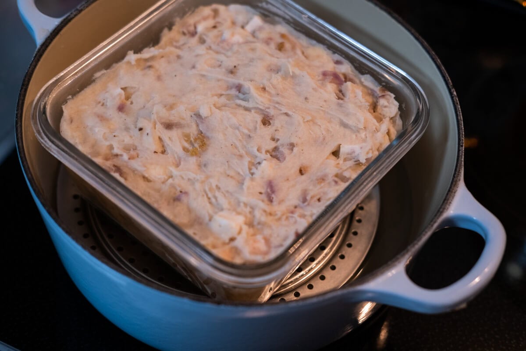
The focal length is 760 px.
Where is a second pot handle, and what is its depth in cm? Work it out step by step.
Position in the image: (456, 291)
Endpoints: (389, 305), (499, 222)
Apparent span = √((499 − 389)² + (305 − 222)²) = 138 px
Real span ≈ 7.0 cm
Depth = focal length × real span / apparent span = 760 × 7.0 / 138 = 38.6 cm
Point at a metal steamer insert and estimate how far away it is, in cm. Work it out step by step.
Position in the image: (159, 272)
Endpoints: (70, 232), (364, 256)
Apparent span = √((364 − 70)² + (256 − 232)²) = 295 px
Real span ≈ 18.6 cm
Depth = focal length × real span / apparent span = 760 × 18.6 / 295 = 47.9 cm
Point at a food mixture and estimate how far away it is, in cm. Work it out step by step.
Position in the image: (234, 128)
Endpoints: (63, 118), (392, 139)
Apparent span = √((392 − 63)² + (139 − 118)²) = 330 px
Real span ≈ 19.8 cm
Depth = focal length × real span / apparent span = 760 × 19.8 / 330 = 45.6 cm
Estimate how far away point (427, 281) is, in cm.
50.0
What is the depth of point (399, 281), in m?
0.385
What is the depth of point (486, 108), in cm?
57.3
